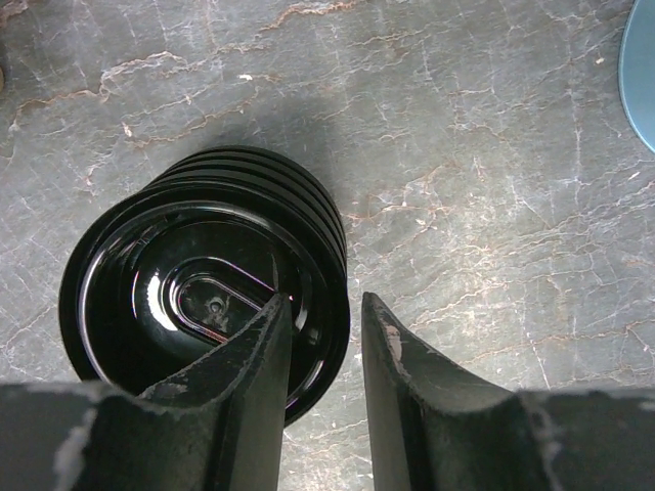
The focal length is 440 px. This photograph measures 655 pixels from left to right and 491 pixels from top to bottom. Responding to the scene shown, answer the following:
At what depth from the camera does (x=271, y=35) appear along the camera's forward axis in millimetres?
179

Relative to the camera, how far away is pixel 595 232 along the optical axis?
19.8cm

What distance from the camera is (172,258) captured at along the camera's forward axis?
0.154 metres

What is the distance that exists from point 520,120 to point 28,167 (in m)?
0.223

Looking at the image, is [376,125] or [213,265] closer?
[213,265]

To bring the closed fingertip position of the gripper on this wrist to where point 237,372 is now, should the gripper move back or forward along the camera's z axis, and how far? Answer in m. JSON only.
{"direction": "back", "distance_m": 0.067}

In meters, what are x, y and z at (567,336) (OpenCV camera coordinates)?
(0.119, 0.045, 0.218)

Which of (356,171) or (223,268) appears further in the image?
(356,171)

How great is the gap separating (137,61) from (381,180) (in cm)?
11.6

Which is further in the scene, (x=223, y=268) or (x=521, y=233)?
(x=521, y=233)

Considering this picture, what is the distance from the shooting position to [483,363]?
0.227 m

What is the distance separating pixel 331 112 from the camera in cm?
18.8

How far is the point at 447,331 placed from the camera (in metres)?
0.222

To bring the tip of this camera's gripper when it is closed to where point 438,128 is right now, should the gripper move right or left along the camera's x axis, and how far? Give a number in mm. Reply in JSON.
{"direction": "right", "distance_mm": 48}

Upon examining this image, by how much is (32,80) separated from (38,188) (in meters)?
0.049

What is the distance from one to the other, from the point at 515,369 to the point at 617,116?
0.422ft

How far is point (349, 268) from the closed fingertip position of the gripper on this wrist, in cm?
6.6

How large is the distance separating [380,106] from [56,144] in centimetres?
14.8

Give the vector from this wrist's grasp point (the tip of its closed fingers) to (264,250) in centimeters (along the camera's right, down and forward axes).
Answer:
(-2.1, -1.7, 0.4)

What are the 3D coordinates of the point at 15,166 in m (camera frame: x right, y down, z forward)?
(-0.147, -0.037, 0.208)

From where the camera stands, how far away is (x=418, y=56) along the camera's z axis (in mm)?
178

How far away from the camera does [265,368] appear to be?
0.088 meters

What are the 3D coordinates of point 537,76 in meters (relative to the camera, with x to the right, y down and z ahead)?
(0.085, -0.068, 0.177)

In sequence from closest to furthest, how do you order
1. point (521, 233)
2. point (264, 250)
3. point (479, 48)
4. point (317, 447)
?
point (264, 250), point (479, 48), point (521, 233), point (317, 447)

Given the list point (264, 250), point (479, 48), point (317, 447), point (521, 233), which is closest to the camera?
point (264, 250)

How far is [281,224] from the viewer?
14.0 centimetres

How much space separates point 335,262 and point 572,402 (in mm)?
117
